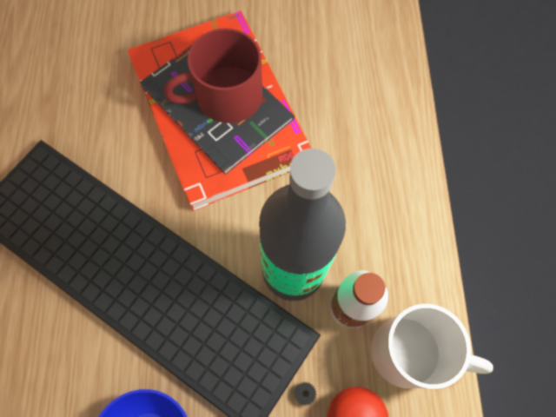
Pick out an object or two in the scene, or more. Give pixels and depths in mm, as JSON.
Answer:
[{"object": "mug", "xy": [222, 69], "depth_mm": 669}, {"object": "gear", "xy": [310, 395], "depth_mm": 557}]

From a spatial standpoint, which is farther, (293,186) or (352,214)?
(352,214)

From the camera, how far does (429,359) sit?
0.580 meters

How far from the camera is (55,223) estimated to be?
2.015 feet

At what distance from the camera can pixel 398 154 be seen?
0.671m

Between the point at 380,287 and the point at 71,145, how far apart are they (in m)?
0.442

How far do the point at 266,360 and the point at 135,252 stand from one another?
200mm

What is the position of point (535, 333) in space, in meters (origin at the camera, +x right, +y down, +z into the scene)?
(0.679, 0.329, 1.336)

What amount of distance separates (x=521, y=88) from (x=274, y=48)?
116.6 centimetres

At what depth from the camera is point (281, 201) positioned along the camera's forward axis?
0.403 m

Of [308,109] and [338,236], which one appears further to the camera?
[308,109]

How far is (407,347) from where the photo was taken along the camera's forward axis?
1.916 ft

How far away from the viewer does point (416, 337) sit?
0.588m

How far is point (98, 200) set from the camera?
0.625 m

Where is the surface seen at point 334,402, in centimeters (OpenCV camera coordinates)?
(5.8, 20.3, 52.9)

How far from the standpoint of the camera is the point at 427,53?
1626 millimetres

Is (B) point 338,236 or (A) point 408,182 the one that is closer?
(B) point 338,236

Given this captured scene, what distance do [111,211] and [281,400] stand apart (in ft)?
0.991
